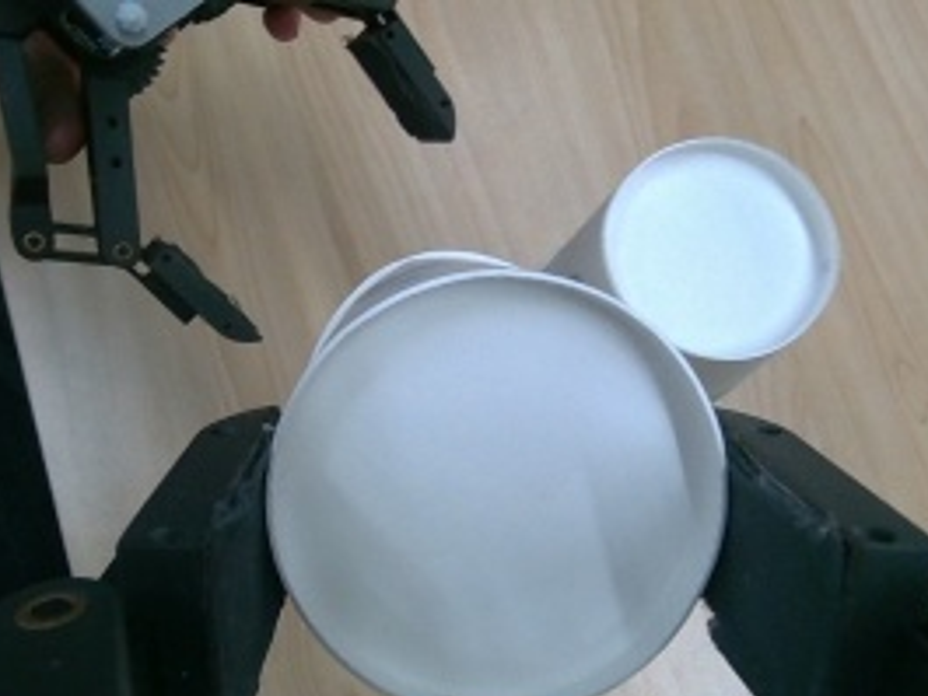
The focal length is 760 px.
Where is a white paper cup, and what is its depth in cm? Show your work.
Position in the image: (705, 243)
Edge pixels: (626, 178), (797, 333)
Apparent size = sqrt((797 - 626)^2 + (333 - 178)^2) = 231 px
Real size: about 5.0 cm
Depth = focal length * real size / apparent size = 760 * 5.0 / 231 = 16.5 cm
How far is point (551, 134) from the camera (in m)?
0.363
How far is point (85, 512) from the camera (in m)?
0.333
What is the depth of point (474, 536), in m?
0.090
